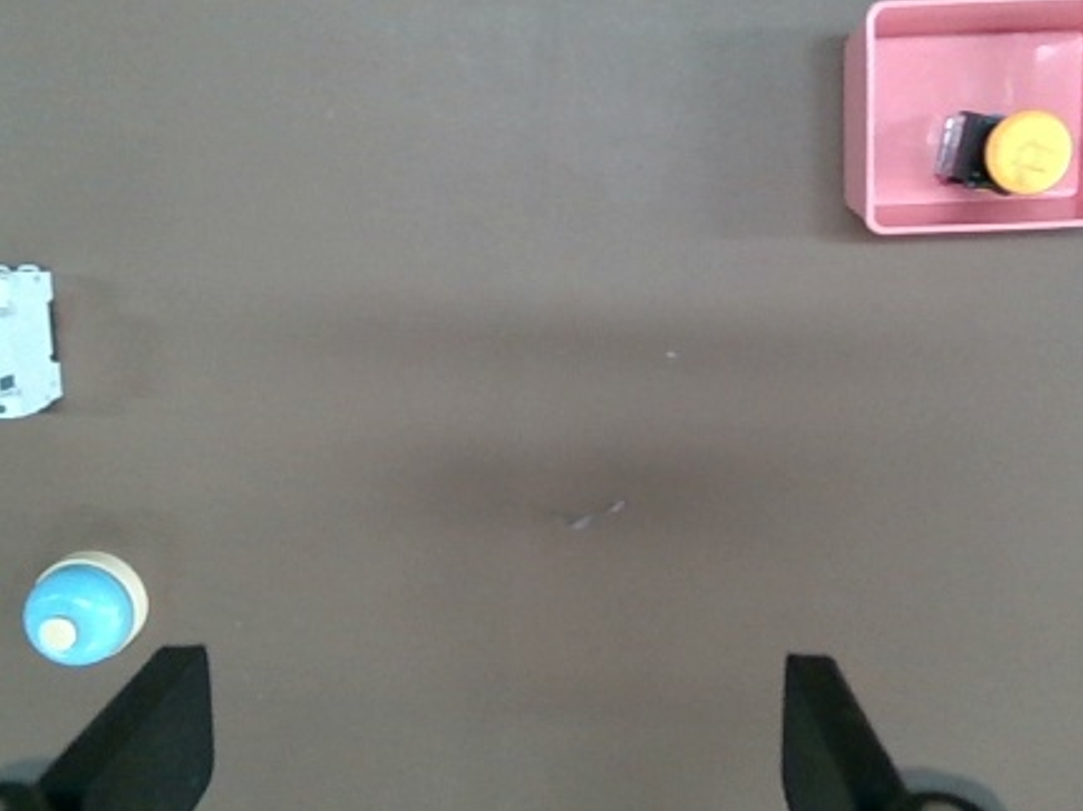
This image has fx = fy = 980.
How far should the jaws open to grab the yellow cap seen at column 1031, row 144? [millimetres]

40 millimetres.

camera to the yellow cap seen at column 1031, row 144 distance pls
[millimetres]

448 millimetres.

